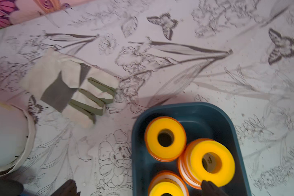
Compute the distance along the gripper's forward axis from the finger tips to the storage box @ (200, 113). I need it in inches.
Roughly 6.7 inches.
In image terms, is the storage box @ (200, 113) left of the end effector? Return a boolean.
False
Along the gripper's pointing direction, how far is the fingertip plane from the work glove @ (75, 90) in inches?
10.7 inches in the pointing direction.
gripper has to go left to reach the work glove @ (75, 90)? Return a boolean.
True
